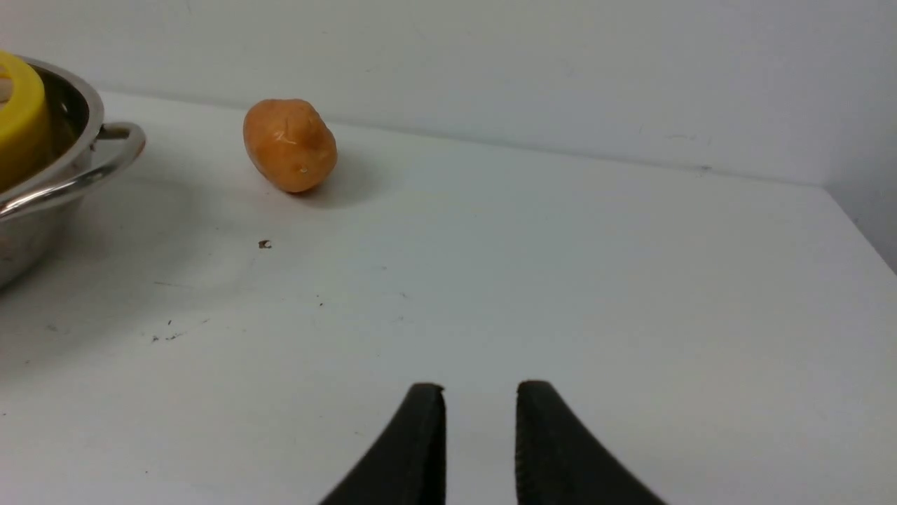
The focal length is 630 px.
If a marble started at the potato and rolled straight toward the right edge of the photo, would it cross the photo's centre line?
yes

To keep the potato in the shot while discarding one half, right or left, which half goes?
right

